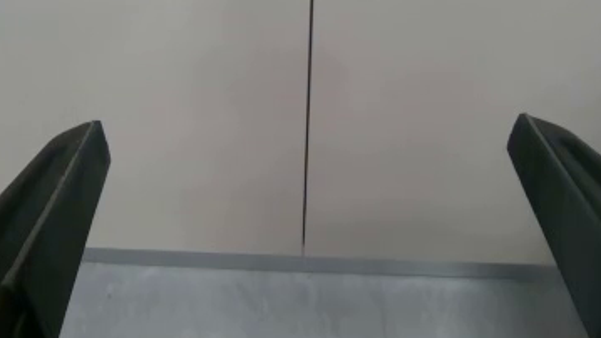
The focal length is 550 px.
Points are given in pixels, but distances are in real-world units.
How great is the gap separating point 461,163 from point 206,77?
322 mm

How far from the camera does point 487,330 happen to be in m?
0.85

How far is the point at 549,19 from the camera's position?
529mm

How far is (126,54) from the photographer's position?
55.9 centimetres

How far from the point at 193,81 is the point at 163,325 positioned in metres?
0.44

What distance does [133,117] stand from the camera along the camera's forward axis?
61.9 centimetres

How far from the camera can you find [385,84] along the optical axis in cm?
58.7

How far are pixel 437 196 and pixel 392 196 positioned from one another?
0.06m

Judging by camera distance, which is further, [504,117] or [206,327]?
[206,327]

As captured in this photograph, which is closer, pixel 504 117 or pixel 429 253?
pixel 504 117

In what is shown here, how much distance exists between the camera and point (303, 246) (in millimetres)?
796

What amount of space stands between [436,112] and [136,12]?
33.6 centimetres

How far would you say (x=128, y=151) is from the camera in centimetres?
65.6

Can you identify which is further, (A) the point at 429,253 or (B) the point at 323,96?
(A) the point at 429,253

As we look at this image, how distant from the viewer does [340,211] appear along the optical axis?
0.74 m

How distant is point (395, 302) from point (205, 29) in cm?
55.0

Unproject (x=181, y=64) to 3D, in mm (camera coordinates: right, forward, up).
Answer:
(-126, 568, 110)

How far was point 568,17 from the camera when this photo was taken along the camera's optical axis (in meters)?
0.53

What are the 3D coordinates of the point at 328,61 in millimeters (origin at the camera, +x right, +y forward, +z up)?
(29, 566, 112)

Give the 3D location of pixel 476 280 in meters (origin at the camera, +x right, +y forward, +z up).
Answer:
(0.287, 0.912, -0.183)

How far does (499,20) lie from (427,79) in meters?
0.09
